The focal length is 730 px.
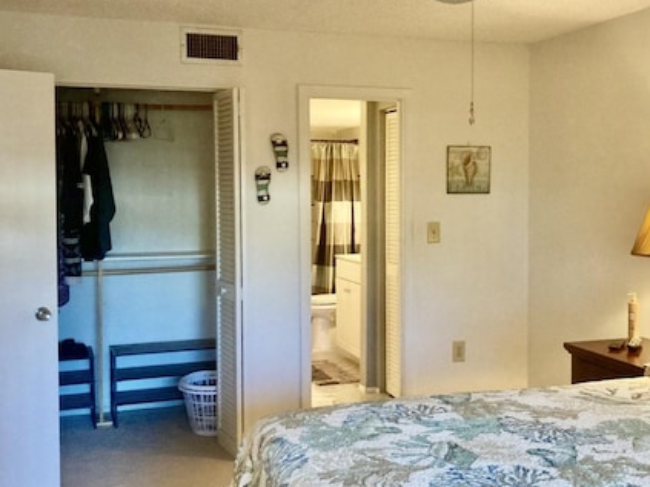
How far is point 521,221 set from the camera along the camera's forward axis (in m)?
4.66

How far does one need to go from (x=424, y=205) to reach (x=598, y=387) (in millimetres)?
2061

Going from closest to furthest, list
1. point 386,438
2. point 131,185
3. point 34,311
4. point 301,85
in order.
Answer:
point 386,438
point 34,311
point 301,85
point 131,185

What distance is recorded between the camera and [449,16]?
3.75 meters

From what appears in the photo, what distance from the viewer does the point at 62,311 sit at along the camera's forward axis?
486cm

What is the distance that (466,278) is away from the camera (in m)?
4.57

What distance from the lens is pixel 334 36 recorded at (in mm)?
4183

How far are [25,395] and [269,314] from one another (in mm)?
1309

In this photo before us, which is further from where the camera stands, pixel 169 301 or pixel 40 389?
pixel 169 301

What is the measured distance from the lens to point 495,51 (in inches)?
177

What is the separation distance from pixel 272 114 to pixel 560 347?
2.19m

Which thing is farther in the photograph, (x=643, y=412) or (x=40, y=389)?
(x=40, y=389)

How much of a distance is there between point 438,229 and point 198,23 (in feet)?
6.04

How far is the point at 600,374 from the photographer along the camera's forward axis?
3.27m

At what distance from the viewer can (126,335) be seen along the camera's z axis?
498 cm

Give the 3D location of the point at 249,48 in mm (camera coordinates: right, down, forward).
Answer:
(-414, -1076, 4042)

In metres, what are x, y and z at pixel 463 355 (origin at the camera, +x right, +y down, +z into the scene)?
(0.87, 0.70, 4.59)

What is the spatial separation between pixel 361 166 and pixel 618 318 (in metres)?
2.05

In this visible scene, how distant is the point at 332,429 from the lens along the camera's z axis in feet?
6.91

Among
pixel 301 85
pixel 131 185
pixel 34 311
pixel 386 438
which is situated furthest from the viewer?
pixel 131 185

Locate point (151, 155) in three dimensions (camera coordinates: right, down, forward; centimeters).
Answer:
(-116, -59, 498)

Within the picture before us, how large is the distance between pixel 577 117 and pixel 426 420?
2607 mm

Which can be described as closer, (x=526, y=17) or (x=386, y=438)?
(x=386, y=438)
